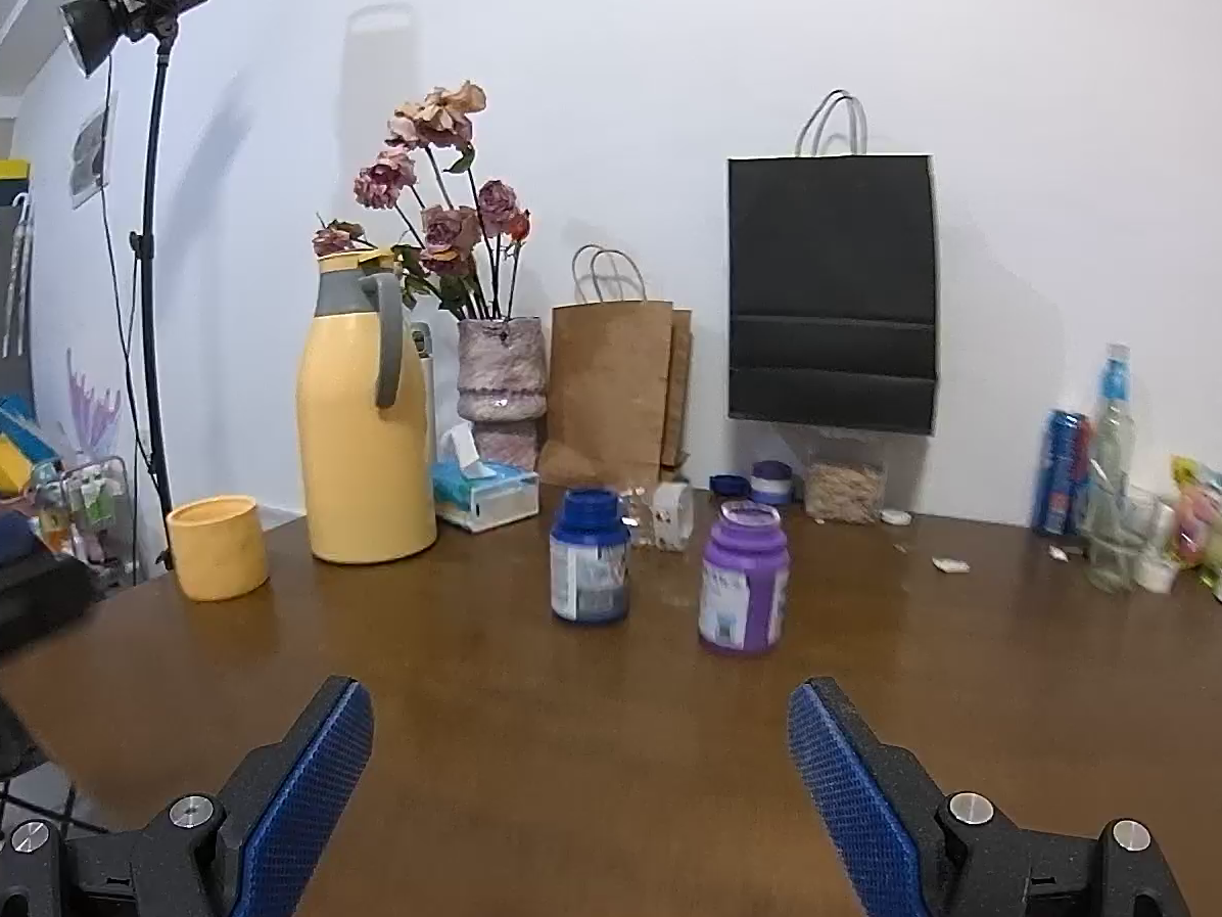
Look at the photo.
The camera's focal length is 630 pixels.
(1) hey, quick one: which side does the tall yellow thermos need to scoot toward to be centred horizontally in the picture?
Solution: right
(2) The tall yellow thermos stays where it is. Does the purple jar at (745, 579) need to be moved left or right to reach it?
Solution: left
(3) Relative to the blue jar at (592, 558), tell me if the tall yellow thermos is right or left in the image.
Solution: left
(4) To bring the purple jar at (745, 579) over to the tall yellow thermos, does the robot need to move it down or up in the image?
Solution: up
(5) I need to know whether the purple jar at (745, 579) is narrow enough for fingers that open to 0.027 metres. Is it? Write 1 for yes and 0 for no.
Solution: 0
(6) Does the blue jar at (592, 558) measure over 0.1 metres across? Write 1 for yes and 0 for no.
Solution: 0
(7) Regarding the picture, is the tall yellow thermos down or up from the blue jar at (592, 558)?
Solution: up
